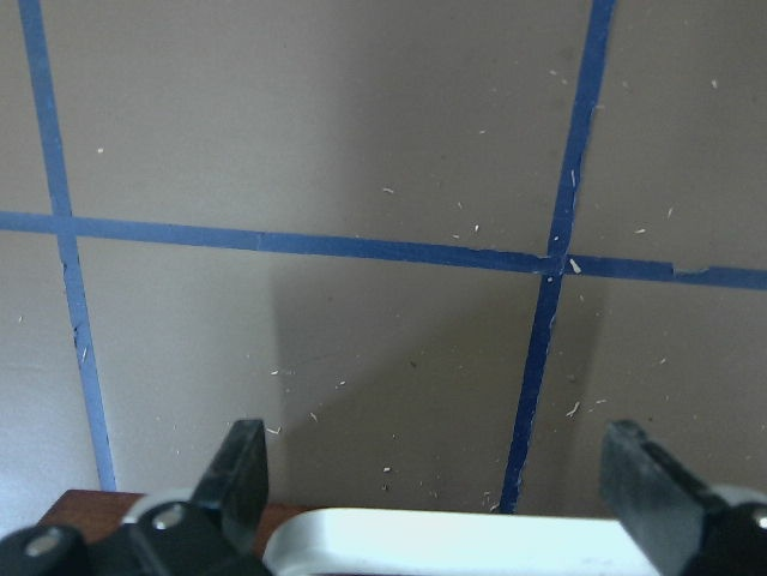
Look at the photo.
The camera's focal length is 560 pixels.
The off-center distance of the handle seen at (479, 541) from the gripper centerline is 14 millimeters to the right.
